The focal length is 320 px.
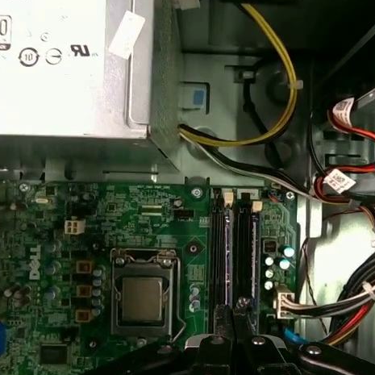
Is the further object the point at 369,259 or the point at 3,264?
the point at 3,264

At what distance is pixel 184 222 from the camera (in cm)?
24.9

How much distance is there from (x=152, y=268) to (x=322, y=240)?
5.55 inches

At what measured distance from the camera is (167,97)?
0.16 meters

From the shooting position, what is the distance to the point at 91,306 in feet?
0.81

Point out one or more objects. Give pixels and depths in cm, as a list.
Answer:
- silver power supply (34,69): 11.1 cm

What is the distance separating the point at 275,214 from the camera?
0.24 m

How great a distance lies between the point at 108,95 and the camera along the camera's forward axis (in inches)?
4.31

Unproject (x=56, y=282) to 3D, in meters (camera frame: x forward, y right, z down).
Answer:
(0.251, -0.100, 0.073)

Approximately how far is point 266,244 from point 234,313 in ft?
0.37

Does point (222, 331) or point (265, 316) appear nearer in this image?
point (222, 331)

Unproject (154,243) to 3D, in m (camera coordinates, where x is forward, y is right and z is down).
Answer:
(0.249, -0.025, 0.044)

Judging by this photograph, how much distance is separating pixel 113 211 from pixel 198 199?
67 mm

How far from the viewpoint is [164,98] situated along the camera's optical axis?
5.78 inches

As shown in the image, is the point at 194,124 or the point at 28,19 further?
the point at 194,124

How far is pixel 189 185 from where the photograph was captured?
25.0 cm

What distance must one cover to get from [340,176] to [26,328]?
249 millimetres

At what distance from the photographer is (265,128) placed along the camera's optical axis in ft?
0.84
